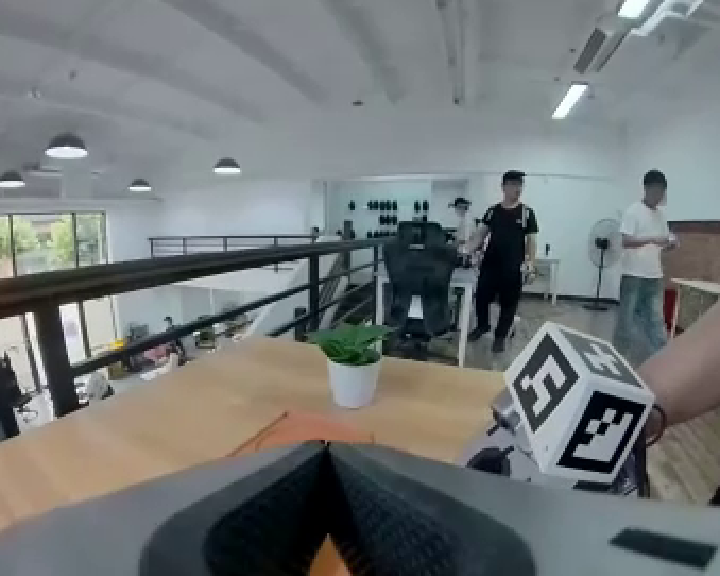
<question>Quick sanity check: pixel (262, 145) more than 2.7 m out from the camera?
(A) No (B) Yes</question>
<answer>(B)</answer>
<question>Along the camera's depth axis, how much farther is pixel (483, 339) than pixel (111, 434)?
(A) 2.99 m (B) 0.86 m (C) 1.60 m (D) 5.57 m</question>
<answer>(A)</answer>
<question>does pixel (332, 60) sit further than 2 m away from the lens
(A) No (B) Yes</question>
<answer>(B)</answer>
